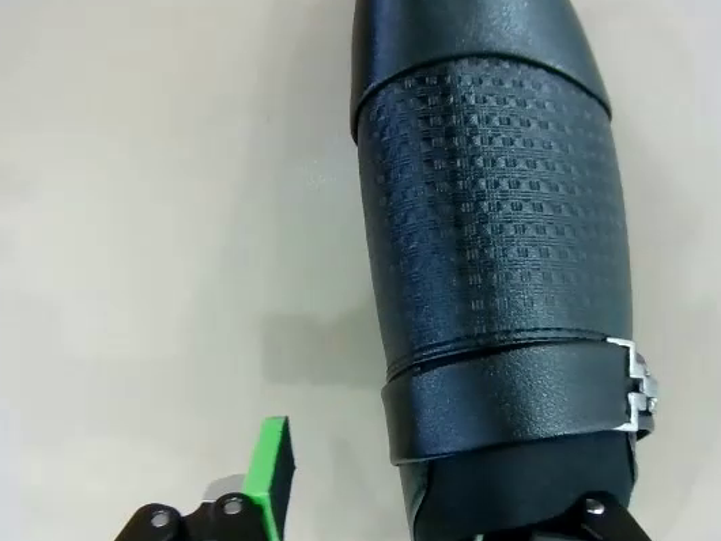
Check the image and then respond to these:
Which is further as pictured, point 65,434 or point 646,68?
point 65,434

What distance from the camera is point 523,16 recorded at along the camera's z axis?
114mm

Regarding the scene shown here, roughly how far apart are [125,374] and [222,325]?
0.06m

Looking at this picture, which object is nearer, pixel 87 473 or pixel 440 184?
pixel 440 184

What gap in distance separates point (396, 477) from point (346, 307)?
8.7 cm

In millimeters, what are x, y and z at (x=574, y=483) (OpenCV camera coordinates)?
(48, 47, 96)

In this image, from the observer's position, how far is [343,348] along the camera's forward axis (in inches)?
7.60

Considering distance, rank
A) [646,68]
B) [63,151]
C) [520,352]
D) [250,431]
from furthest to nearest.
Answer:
[250,431] > [63,151] > [646,68] > [520,352]

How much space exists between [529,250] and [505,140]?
0.03 meters

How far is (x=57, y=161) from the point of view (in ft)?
0.57

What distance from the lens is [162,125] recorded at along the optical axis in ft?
0.55

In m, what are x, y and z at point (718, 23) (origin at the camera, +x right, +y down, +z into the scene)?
(0.141, -0.101, 0.141)

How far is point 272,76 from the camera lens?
6.38 inches

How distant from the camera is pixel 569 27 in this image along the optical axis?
0.12 meters

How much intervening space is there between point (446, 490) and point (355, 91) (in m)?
0.11

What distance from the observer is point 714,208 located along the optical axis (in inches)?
6.51

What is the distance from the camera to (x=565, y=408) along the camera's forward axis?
98mm

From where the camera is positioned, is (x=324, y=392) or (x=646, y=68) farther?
(x=324, y=392)

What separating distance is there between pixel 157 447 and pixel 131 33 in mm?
185

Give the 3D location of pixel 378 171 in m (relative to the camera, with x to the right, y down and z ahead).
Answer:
(0.005, -0.026, 0.128)

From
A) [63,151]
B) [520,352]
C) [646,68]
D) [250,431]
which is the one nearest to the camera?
[520,352]

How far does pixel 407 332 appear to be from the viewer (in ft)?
0.39

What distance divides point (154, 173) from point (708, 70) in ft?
0.72
